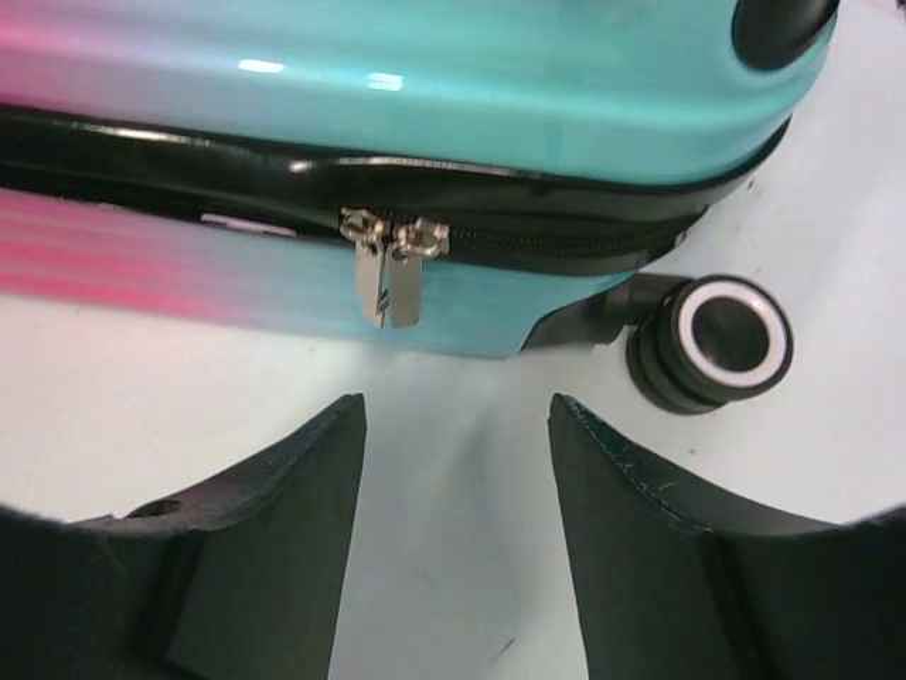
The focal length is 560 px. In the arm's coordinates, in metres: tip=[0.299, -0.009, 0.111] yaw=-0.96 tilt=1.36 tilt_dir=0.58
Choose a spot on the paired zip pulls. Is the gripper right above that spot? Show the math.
Paired zip pulls: at (390, 276)
Going straight down, the gripper lands at: (424, 487)
Error right in the picture: about -0.019 m
Error up in the picture: about 0.039 m
Picture right, in the arm's axes = (cos(yaw), sin(yaw)) = (cos(-0.96), sin(-0.96)) = (0.574, -0.819)
Picture up, in the arm's axes = (-sin(yaw), cos(yaw)) = (0.819, 0.574)
Move = error right * picture right + error up * picture up = -0.019 * (0.574, -0.819) + 0.039 * (0.819, 0.574) = (0.021, 0.038) m
New position = tip + move = (0.299, -0.009) + (0.021, 0.038) = (0.320, 0.029) m
Length of the move = sqrt(0.021^2 + 0.038^2) = 0.043 m
Lined up (within 0.02 m)? 0.043 >= 0.02, so no
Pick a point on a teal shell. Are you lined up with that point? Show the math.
Teal shell: at (426, 85)
Going straight down, the gripper lands at: (424, 487)
Error right in the picture: about -0.014 m
Error up in the picture: about 0.049 m
Picture right, in the arm's axes = (cos(yaw), sin(yaw)) = (cos(-0.96), sin(-0.96)) = (0.574, -0.819)
Picture up, in the arm's axes = (-sin(yaw), cos(yaw)) = (0.819, 0.574)
Move = error right * picture right + error up * picture up = -0.014 * (0.574, -0.819) + 0.049 * (0.819, 0.574) = (0.032, 0.040) m
New position = tip + move = (0.299, -0.009) + (0.032, 0.040) = (0.331, 0.031) m
Length of the move = sqrt(0.032^2 + 0.040^2) = 0.051 m
Lined up (within 0.02 m)? 0.051 >= 0.02, so no
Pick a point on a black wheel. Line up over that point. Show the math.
Black wheel: at (711, 342)
Going straight down, the gripper lands at: (424, 487)
Error right in the picture: about 0.117 m
Error up in the picture: about 0.054 m
Picture right, in the arm's axes = (cos(yaw), sin(yaw)) = (cos(-0.96), sin(-0.96)) = (0.574, -0.819)
Picture up, in the arm's axes = (-sin(yaw), cos(yaw)) = (0.819, 0.574)
Move = error right * picture right + error up * picture up = 0.117 * (0.574, -0.819) + 0.054 * (0.819, 0.574) = (0.111, -0.065) m
New position = tip + move = (0.299, -0.009) + (0.111, -0.065) = (0.410, -0.074) m
Length of the move = sqrt(0.111^2 + (-0.065)^2) = 0.129 m
Lined up already (within 0.02 m)? 0.129 >= 0.02, so no
